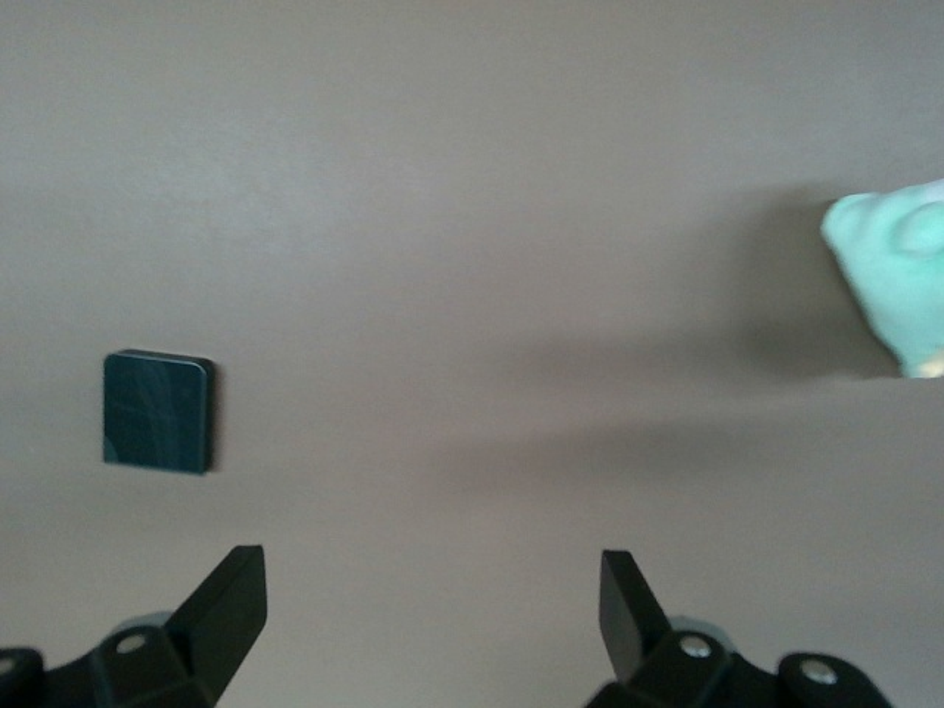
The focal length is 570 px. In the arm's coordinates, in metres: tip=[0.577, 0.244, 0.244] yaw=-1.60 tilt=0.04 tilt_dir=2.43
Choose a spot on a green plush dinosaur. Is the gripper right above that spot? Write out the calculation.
Green plush dinosaur: at (882, 236)
Spot straight below the gripper: (465, 389)
Offset right in the picture ~ 0.246 m
Offset up in the picture ~ 0.100 m
Picture right, in the arm's axes = (cos(yaw), sin(yaw)) = (cos(-1.60), sin(-1.60)) = (-0.029, -1.000)
Picture up, in the arm's axes = (-sin(yaw), cos(yaw)) = (1.000, -0.029)
Move = offset right * picture right + offset up * picture up = 0.246 * (-0.029, -1.000) + 0.100 * (1.000, -0.029) = (0.093, -0.249) m
Target = tip + move = (0.577, 0.244) + (0.093, -0.249) = (0.670, -0.005) m
Length of the move = sqrt(0.093**2 + (-0.249)**2) = 0.266 m
Lined up (within 0.02 m)? 0.266 >= 0.02, so no
